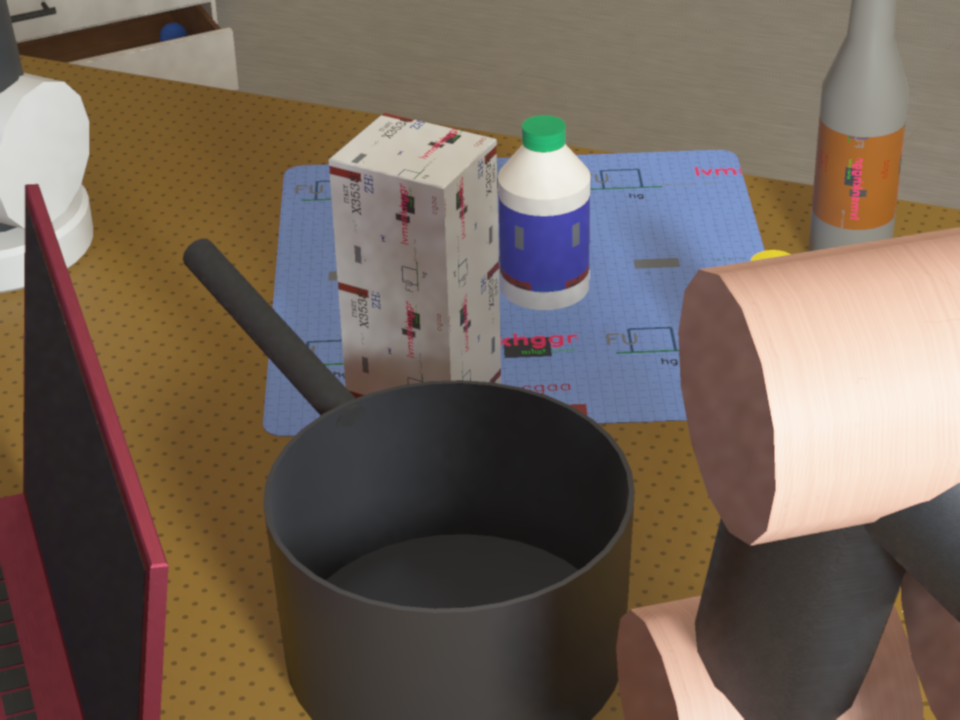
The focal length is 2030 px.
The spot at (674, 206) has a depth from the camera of 1.55 m.
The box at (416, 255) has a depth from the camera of 1.22 m.
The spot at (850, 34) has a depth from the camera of 1.38 m.
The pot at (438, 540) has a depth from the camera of 1.23 m.
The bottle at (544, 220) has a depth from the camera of 1.40 m.
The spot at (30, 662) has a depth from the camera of 1.14 m.
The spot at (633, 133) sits 3.18 m from the camera.
